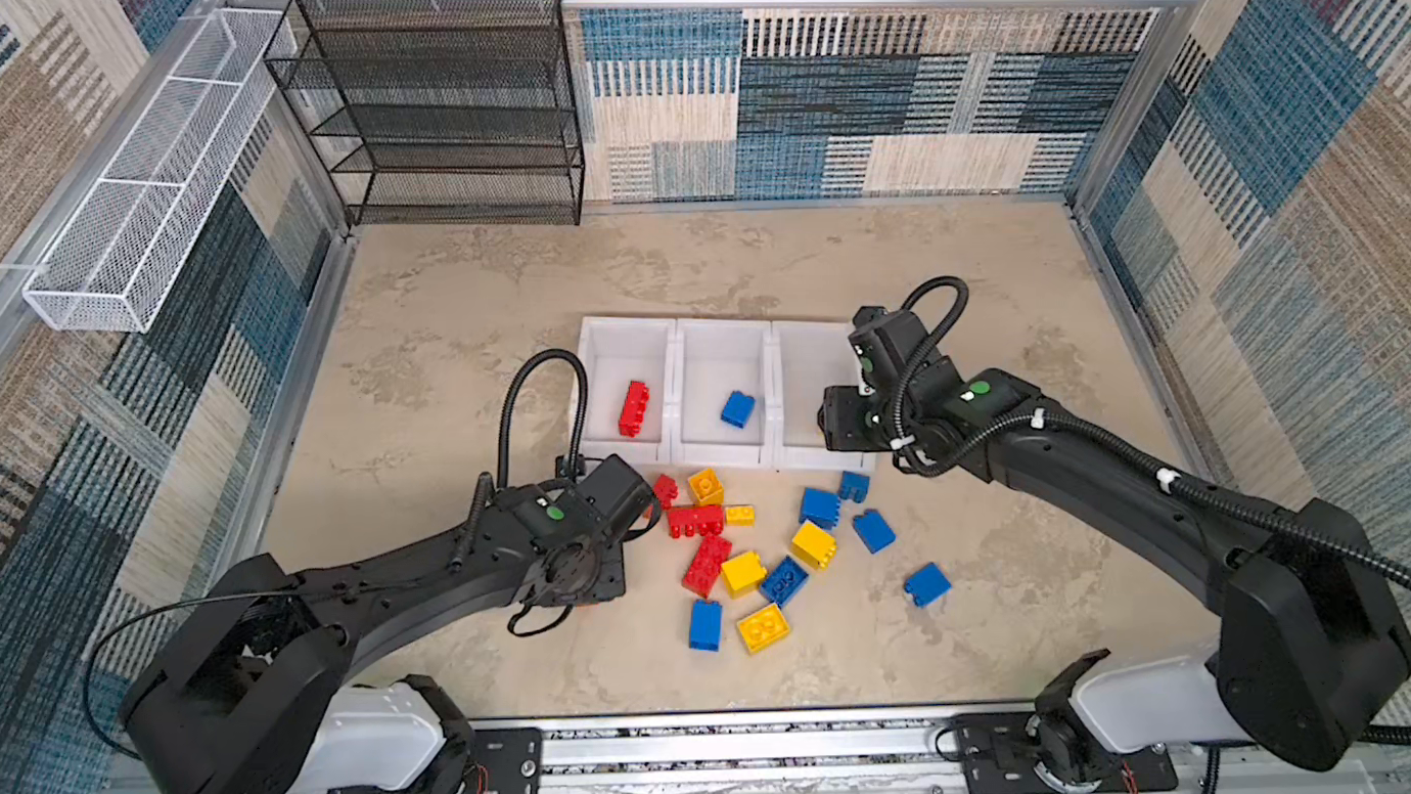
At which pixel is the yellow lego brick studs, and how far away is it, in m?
(708, 490), 0.894 m
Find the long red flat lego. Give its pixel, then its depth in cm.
(687, 521), 87.8 cm
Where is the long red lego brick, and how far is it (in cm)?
(636, 394), 99.3 cm
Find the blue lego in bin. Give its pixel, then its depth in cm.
(738, 408), 99.6 cm
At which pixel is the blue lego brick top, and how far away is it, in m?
(853, 487), 0.907 m
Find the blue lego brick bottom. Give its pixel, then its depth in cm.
(786, 578), 85.4 cm
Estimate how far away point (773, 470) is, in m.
0.926
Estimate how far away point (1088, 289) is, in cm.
112.4
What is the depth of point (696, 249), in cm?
118.0
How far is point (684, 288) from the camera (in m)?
1.132
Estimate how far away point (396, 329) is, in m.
1.096
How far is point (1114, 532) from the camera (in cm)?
52.7
